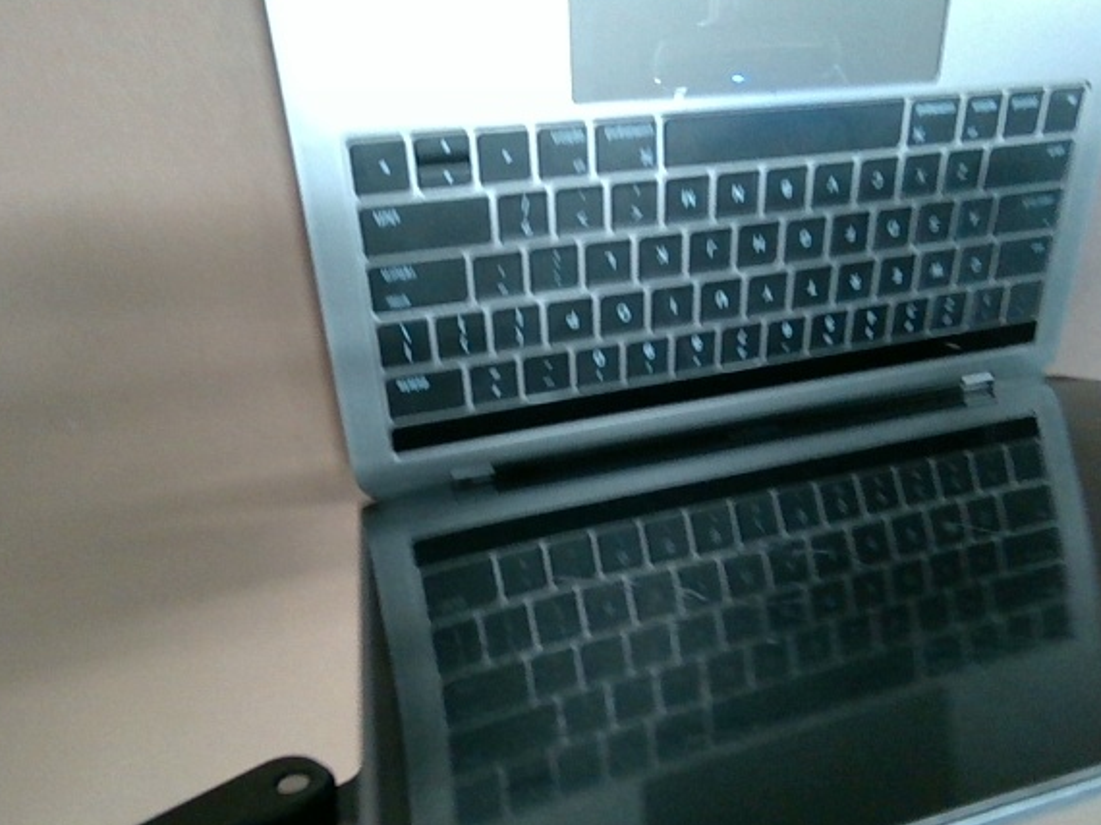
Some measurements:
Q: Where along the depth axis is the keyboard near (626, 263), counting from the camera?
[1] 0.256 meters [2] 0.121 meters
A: 1
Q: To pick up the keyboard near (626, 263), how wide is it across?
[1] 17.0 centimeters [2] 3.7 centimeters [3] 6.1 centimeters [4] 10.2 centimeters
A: 4
